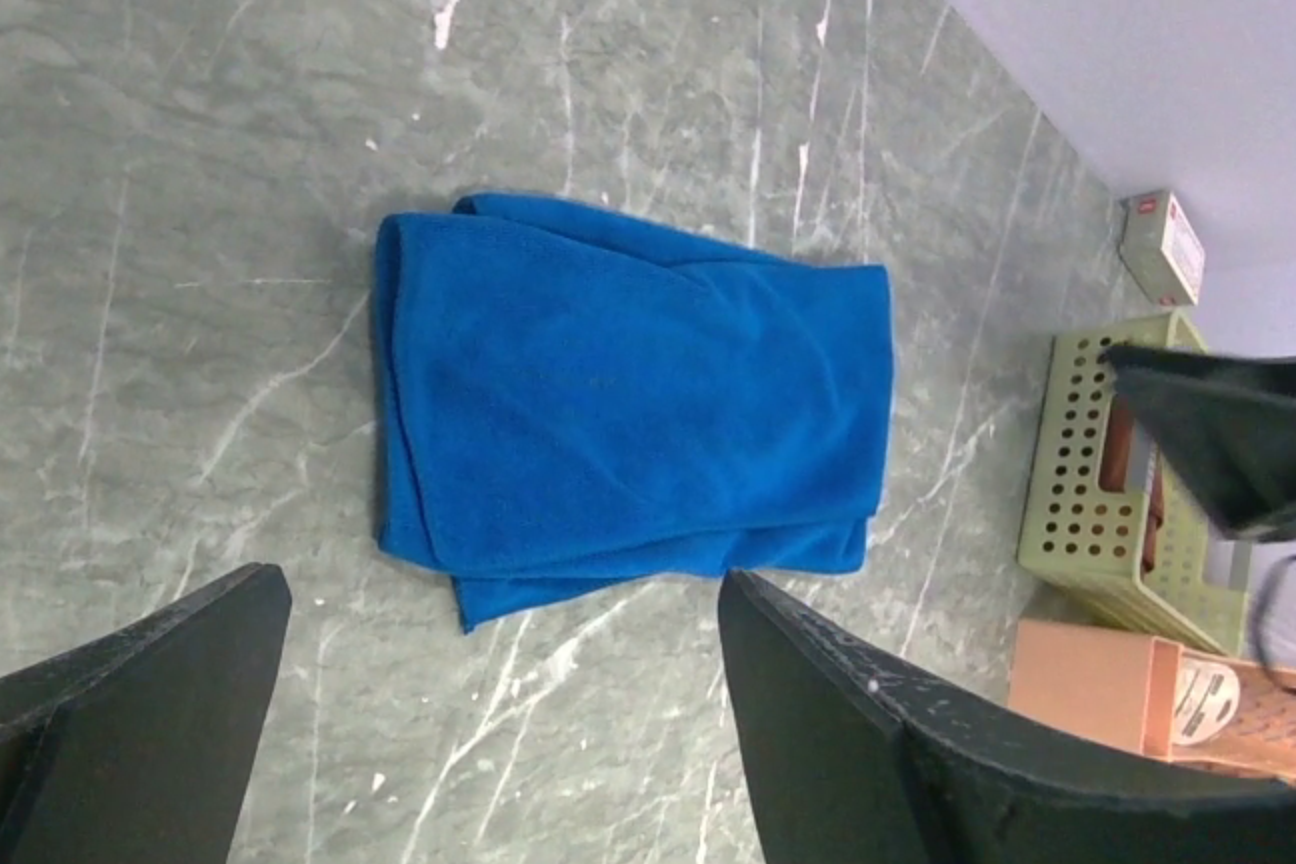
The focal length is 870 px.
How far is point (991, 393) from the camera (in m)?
0.61
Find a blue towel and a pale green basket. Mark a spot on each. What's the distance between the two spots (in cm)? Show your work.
Blue towel: pixel (639, 373), depth ≈ 37.2 cm
Pale green basket: pixel (1087, 525), depth ≈ 61.4 cm
Offset across the image ≈ 36.0 cm
Depth offset = 61.4 - 37.2 = 24.2 cm
Straight-line distance = √(offset across the image² + depth offset²) = √(36.0² + 24.2²) = 43.4 cm
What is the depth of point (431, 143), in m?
0.32
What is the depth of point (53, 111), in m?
0.24
